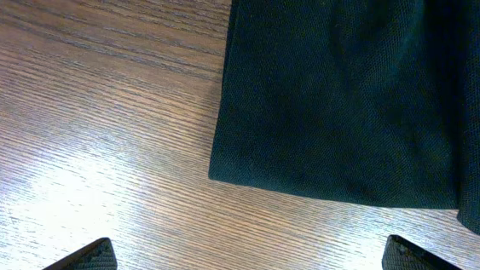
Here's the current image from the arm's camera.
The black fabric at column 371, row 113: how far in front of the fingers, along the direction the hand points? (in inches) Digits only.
2.1

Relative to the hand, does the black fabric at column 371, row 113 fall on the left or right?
right

